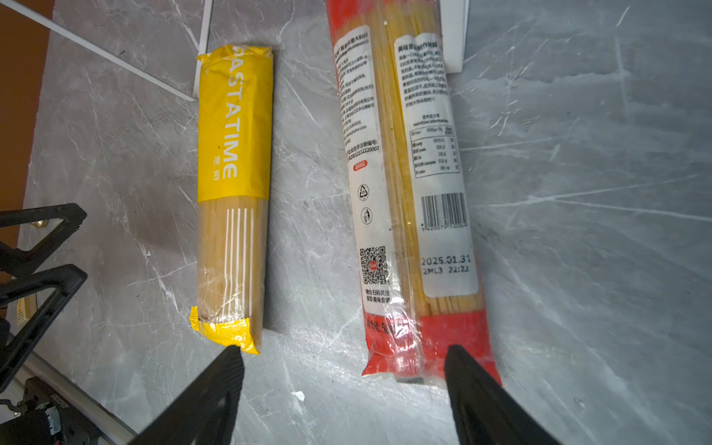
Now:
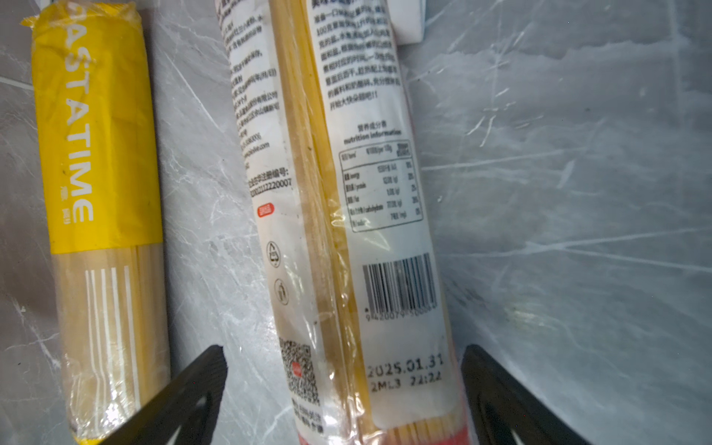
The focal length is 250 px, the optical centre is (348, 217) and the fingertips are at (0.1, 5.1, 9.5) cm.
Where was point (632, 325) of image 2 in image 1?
[601, 249]
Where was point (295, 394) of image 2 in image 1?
[370, 284]
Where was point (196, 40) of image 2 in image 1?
[307, 69]
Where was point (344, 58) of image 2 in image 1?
[416, 78]
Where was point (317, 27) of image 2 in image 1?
[400, 62]
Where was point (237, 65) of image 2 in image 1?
[348, 82]
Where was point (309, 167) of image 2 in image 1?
[390, 140]
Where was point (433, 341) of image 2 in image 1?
[464, 246]
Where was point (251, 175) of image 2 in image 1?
[352, 146]
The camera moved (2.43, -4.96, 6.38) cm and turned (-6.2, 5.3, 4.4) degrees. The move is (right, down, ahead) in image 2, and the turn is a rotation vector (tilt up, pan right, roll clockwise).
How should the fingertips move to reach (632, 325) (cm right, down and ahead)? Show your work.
Match in image 1: (601, 249)
Lens distortion: small
Corrected for the turn = (601, 249) rotated by (6.2, -5.3, -4.4) degrees = (558, 203)
Parallax in y = 203 - 325 = -122 px
Pixels from centre = 203 - 217 = -14 px
Depth = (focal length * move down - pixels from centre * move ahead) / parallax = (250 * (-4.96) - (-14) * 6.38) / (-122) = (-1240 - (-89.32)) / (-122) = -1150.68 / (-122) = 9.4 cm
Right of the camera ~ 10.8 cm
Down from the camera ~ 3.8 cm
From the fingertips = (right, down, depth) - fingertips = (10.8, 3.8, 9.4) - (0.1, 5.1, 9.5) = (10.7, -1.3, -0.1) cm
Is that point where the fingertips would close? no
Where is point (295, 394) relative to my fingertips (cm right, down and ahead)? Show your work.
Match in image 1: (370, 284)
Lens distortion: small
Corrected for the turn = (370, 284) rotated by (6.2, -5.3, -4.4) degrees = (350, 255)
Parallax in y = 255 - 394 = -139 px
Pixels from centre = 255 - 217 = 38 px
Depth = (focal length * move down - pixels from centre * move ahead) / parallax = (250 * (-4.96) - 38 * 6.38) / (-139) = (-1240 - 242.44) / (-139) = -1482.44 / (-139) = 10.7 cm
Right of the camera ~ -2.2 cm
Down from the camera ~ 7.1 cm
From the fingertips = (right, down, depth) - fingertips = (-2.2, 7.1, 10.7) - (0.1, 5.1, 9.5) = (-2.3, 2.0, 1.2) cm
Is that point where the fingertips would close? no
